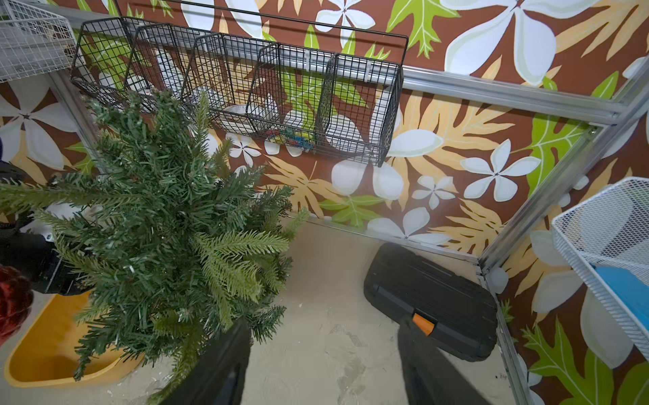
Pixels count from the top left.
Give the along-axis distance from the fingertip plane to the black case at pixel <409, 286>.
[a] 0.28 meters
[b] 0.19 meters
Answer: [a] 0.28 meters
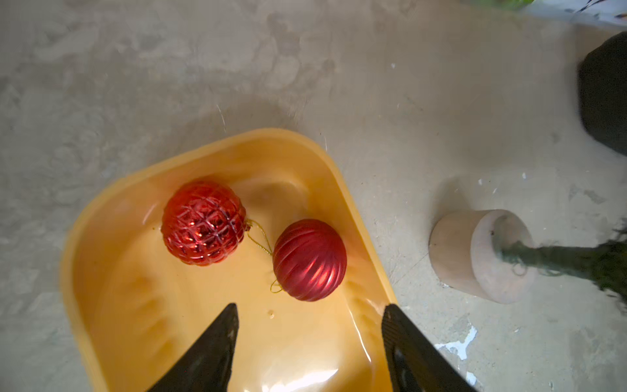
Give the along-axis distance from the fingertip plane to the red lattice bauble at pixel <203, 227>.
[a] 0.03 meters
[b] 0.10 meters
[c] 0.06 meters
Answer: [c] 0.06 meters
